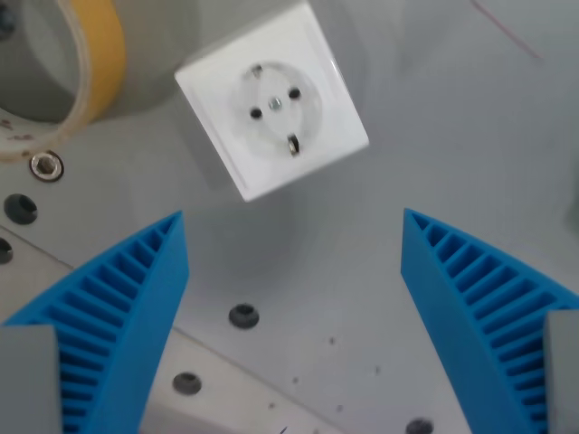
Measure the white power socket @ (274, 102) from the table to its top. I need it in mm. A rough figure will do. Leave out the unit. 49
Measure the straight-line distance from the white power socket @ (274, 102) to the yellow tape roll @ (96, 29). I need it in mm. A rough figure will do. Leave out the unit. 78
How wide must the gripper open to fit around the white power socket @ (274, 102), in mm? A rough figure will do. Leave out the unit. 60
